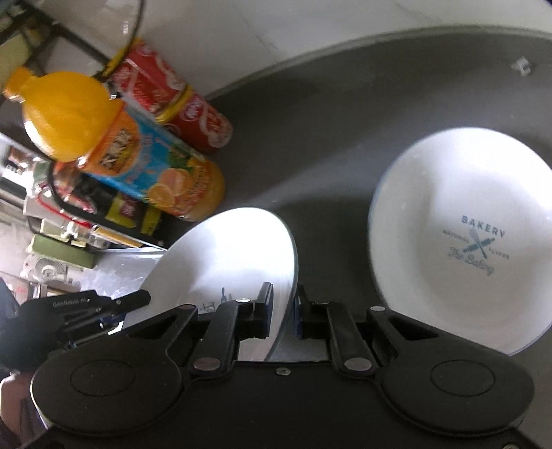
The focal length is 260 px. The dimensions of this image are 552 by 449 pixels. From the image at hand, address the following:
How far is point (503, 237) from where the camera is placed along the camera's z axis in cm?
14.4

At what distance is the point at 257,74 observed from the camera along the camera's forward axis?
11.09 inches

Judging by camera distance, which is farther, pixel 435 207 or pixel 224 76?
pixel 224 76

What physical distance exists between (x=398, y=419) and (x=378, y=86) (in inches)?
11.88

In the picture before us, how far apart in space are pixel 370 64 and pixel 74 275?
767mm

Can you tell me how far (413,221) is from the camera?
0.181 metres

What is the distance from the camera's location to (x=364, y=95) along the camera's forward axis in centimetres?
25.1

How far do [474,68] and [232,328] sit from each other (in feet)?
1.113

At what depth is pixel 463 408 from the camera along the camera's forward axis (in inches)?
1.33

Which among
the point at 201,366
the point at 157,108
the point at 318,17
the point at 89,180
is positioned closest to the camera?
the point at 201,366

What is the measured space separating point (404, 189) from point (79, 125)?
269 mm

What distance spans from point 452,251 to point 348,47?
23.5 centimetres

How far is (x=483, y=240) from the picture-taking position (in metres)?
0.153

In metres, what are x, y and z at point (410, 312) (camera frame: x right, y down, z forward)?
(0.086, 0.057, 0.152)

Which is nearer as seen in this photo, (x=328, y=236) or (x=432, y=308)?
(x=432, y=308)

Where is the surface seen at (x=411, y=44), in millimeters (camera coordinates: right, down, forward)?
(139, -201, 198)

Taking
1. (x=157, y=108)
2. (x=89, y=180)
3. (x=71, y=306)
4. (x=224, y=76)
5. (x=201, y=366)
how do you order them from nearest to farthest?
1. (x=201, y=366)
2. (x=71, y=306)
3. (x=89, y=180)
4. (x=157, y=108)
5. (x=224, y=76)

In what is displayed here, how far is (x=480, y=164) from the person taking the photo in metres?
0.159

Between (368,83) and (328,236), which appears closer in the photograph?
(328,236)

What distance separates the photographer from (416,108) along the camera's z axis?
21.6 cm

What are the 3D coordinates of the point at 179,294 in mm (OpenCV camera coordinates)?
(-98, 61, 219)

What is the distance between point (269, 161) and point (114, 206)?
19.7 centimetres

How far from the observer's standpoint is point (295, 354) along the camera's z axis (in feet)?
0.648
